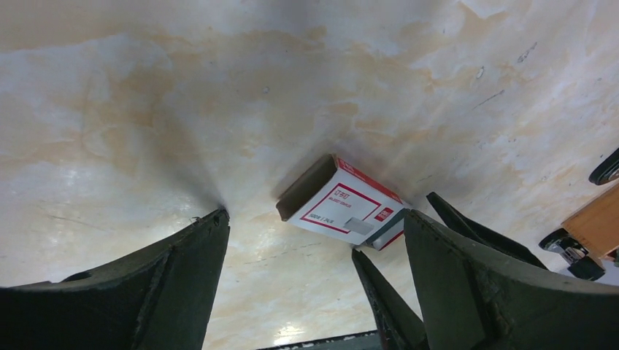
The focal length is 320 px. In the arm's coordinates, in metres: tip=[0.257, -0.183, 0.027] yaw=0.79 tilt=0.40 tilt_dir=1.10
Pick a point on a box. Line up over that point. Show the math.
Box: at (339, 208)
Where the gripper would land: (312, 212)
Offset right in the image ≈ 0.015 m
Offset up in the image ≈ -0.005 m
Image right, in the arm's axes = (cos(yaw), sin(yaw)) = (cos(0.79), sin(0.79)) = (0.704, 0.710)
Image up, in the arm's axes = (-sin(yaw), cos(yaw)) = (-0.710, 0.704)
Move = offset right · image right + offset up · image up = 0.015 · (0.704, 0.710) + (-0.005) · (-0.710, 0.704) = (0.014, 0.007) m
Goal = tip + move = (0.257, -0.183) + (0.014, 0.007) = (0.271, -0.176) m
Length of the move = √(0.014² + 0.007²) = 0.016 m
Lined up before moving (within 0.02 m)? 0.016 < 0.02, so yes
